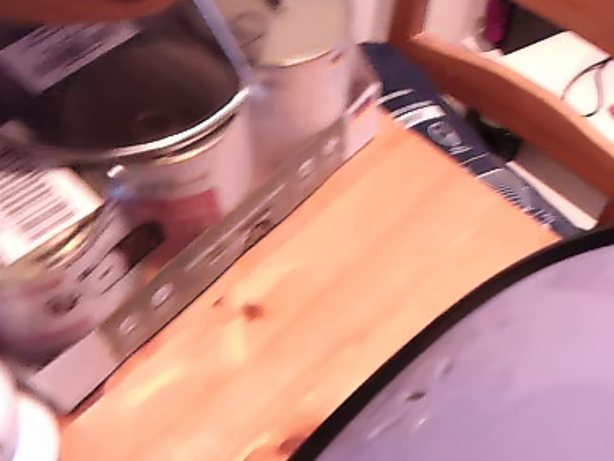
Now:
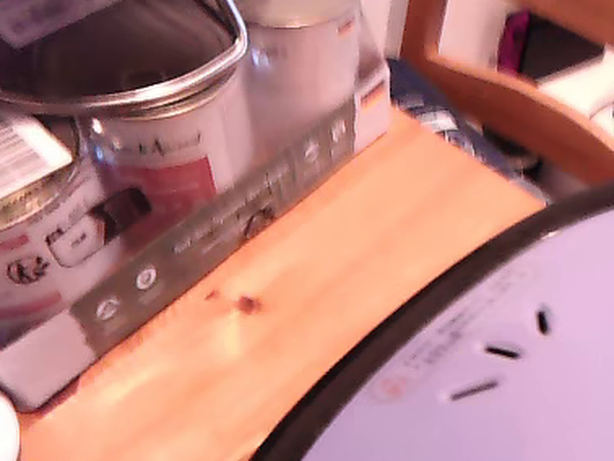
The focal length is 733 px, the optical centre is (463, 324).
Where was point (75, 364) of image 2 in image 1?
[102, 372]
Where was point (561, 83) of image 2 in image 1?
[544, 48]
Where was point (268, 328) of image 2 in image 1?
[270, 333]
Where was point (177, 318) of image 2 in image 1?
[189, 325]
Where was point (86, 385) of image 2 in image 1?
[112, 388]
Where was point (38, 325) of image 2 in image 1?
[71, 345]
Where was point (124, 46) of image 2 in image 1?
[136, 90]
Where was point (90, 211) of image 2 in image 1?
[114, 248]
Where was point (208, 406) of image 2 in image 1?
[220, 407]
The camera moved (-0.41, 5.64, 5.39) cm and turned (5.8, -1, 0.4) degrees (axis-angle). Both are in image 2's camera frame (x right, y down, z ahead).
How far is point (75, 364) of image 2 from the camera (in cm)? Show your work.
In image 1: (102, 372)
Lens distortion: small
With the camera's turn undone = (102, 372) rotated by (-5.8, 1, -0.4) degrees = (114, 449)
Disparity in y = 449 - 364 = 85 px
Pixels from centre = 449 - 324 = 125 px
Depth = (focal length × move down - pixels from centre × move ahead) / disparity = (733 × 5.64 - 125 × 5.39) / 85 = (4134.12 - 673.75) / 85 = 3460.37 / 85 = 40.7 cm
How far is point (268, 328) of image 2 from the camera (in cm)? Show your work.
In image 1: (270, 333)
Lens distortion: small
With the camera's turn undone = (270, 333) rotated by (-5.8, 1, -0.4) degrees = (283, 409)
Disparity in y = 409 - 328 = 81 px
Pixels from centre = 409 - 324 = 85 px
Depth = (focal length × move down - pixels from centre × move ahead) / disparity = (733 × 5.64 - 85 × 5.39) / 81 = (4134.12 - 458.15) / 81 = 3675.97 / 81 = 45.4 cm
